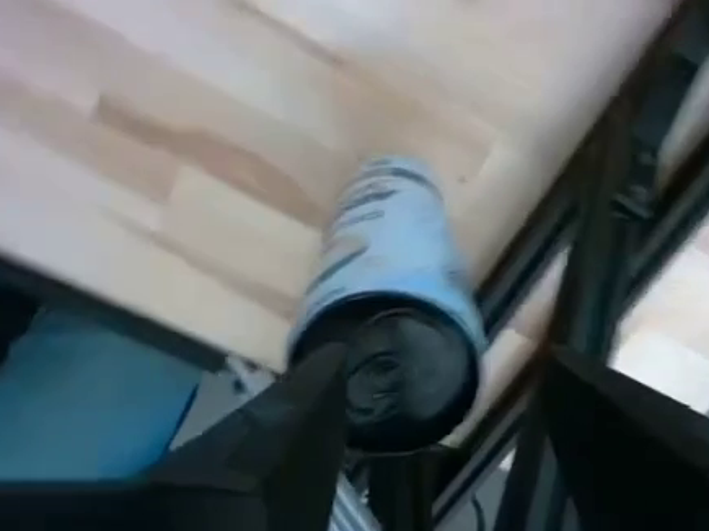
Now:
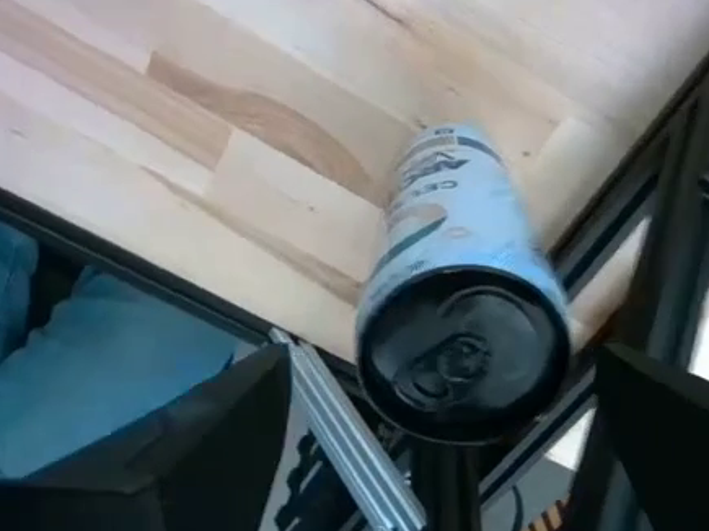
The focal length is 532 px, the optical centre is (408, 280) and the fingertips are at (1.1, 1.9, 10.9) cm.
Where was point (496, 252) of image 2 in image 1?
[410, 278]
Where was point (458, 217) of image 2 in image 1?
[379, 246]
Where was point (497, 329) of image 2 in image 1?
[414, 348]
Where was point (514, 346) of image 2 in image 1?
[429, 362]
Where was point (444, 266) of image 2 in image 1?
[360, 292]
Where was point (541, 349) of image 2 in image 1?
[456, 365]
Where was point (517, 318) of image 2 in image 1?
[430, 338]
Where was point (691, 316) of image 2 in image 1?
[608, 325]
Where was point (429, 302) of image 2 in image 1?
[351, 323]
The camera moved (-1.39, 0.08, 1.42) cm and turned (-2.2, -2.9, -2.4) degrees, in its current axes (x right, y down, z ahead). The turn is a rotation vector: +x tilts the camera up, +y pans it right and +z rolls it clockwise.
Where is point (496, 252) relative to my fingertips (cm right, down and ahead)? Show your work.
In image 1: (410, 278)
Lens distortion: small
Without the rotation = (410, 278) rotated by (2.2, 2.9, 2.4) degrees = (437, 258)
Parallax in x = 437 - 496 = -59 px
Pixels from centre = 437 - 408 = 29 px
Depth = (focal length * move right - pixels from centre * move ahead) / parallax = (532 * (-1.39) - 29 * 1.42) / (-59) = (-739.48 - 41.18) / (-59) = -780.66 / (-59) = 13.2 cm
Right of the camera = (x - centre x) * depth / focal length = (496 - 408) * 13.2 / 532 = 2.2 cm
Down from the camera = (y - centre y) * depth / focal length = (252 - 280) * 13.2 / 532 = -0.7 cm
From the fingertips = (right, down, depth) - fingertips = (2.2, -0.7, 13.2) - (1.1, 1.9, 10.9) = (1.1, -2.6, 2.3) cm
Between the fingers? no
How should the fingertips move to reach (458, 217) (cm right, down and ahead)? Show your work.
In image 1: (379, 246)
Lens distortion: small
Without the rotation = (379, 246) rotated by (2.2, 2.9, 2.4) degrees = (408, 225)
Parallax in x = 408 - 458 = -50 px
Pixels from centre = 408 - 408 = 0 px
Depth = (focal length * move right - pixels from centre * move ahead) / parallax = (532 * (-1.39) - 0 * 1.42) / (-50) = (-739.48 - 0) / (-50) = -739.48 / (-50) = 14.8 cm
Right of the camera = (x - centre x) * depth / focal length = (458 - 408) * 14.8 / 532 = 1.4 cm
Down from the camera = (y - centre y) * depth / focal length = (217 - 280) * 14.8 / 532 = -1.8 cm
From the fingertips = (right, down, depth) - fingertips = (1.4, -1.8, 14.8) - (1.1, 1.9, 10.9) = (0.3, -3.7, 3.9) cm
Between the fingers? no
